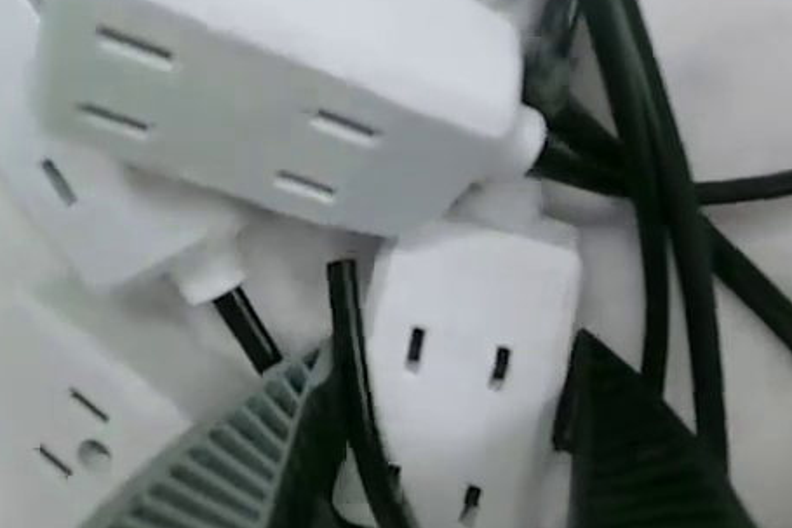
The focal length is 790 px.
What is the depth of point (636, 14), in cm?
8.9
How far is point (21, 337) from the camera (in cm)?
11.3
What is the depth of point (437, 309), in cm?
10.5
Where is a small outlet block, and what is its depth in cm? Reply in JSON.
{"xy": [463, 417], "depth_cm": 10.9}
